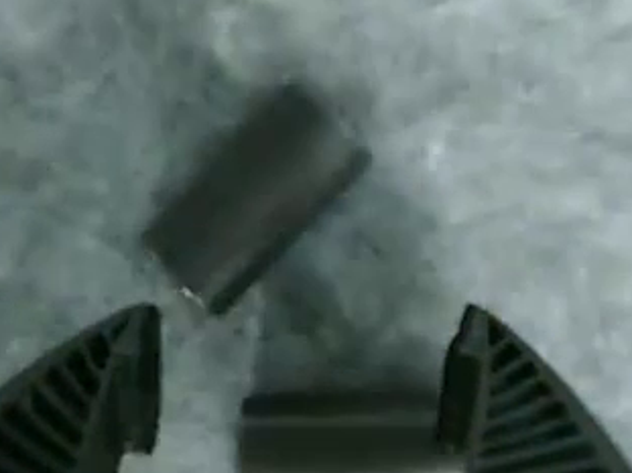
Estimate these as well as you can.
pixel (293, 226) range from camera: 0.129 meters.
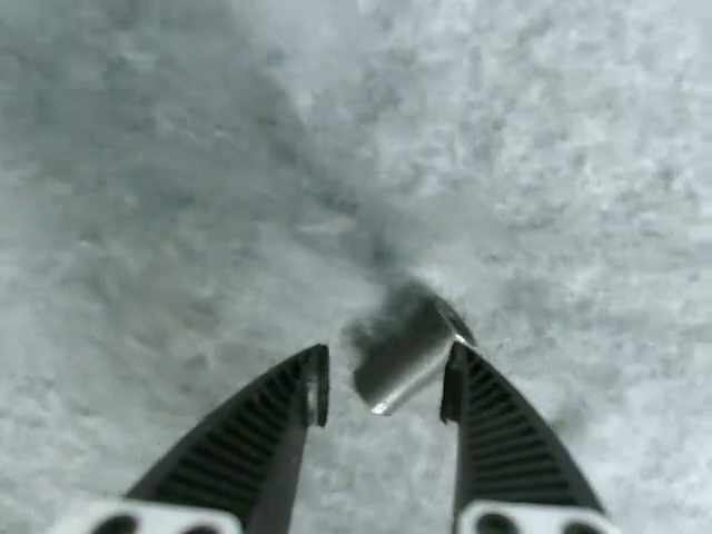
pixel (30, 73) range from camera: 0.146 meters.
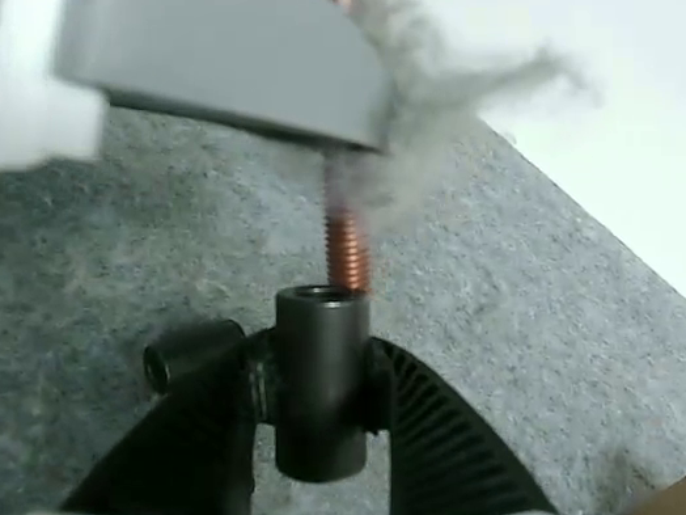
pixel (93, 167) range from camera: 0.257 meters.
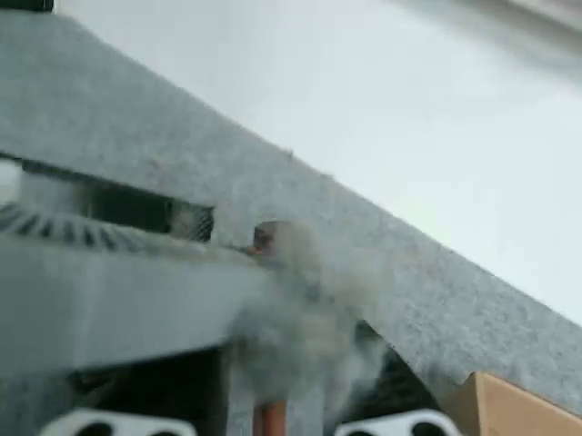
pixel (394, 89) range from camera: 0.422 meters.
